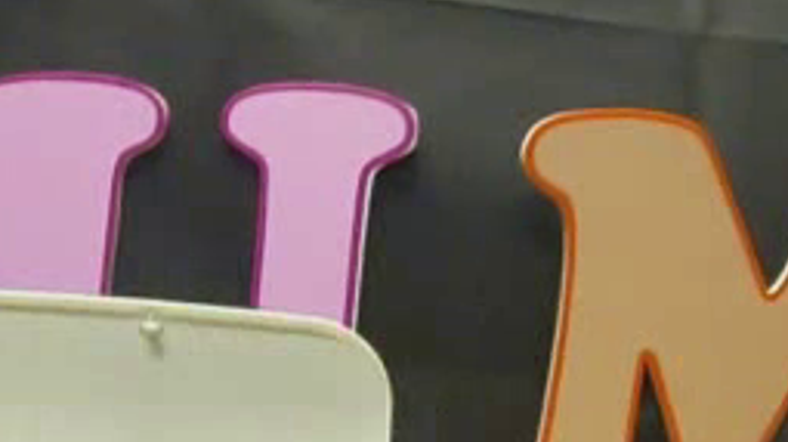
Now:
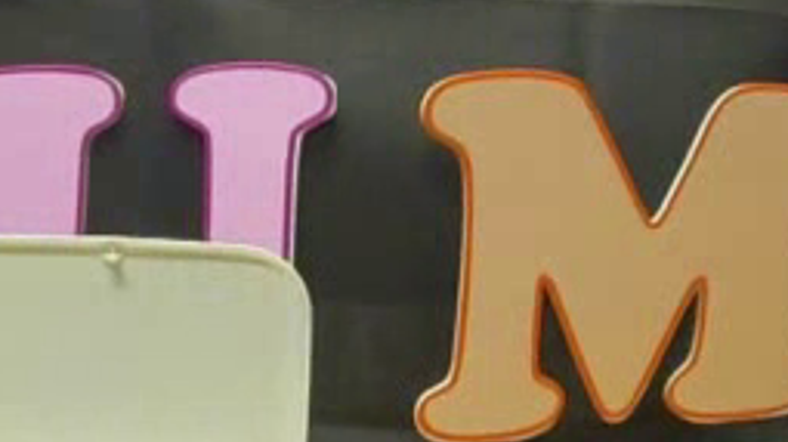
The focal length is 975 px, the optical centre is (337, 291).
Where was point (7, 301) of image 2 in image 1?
[20, 370]
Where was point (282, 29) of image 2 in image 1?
[357, 46]
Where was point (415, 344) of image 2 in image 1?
[492, 419]
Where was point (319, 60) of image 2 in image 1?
[399, 85]
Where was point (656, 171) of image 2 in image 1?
[777, 233]
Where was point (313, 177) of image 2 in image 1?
[385, 220]
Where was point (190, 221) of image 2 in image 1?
[238, 264]
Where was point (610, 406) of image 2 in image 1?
out of view
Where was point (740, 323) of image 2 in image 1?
out of view
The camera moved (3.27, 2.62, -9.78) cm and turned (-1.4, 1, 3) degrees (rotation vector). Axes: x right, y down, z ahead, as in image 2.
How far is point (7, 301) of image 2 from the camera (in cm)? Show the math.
Match in image 1: (20, 370)
Lens distortion: too large to triangulate
Depth by eye ≈ 40.5 cm
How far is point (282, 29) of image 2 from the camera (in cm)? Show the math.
Match in image 1: (357, 46)
Lens distortion: too large to triangulate
Depth by eye ≈ 69.8 cm
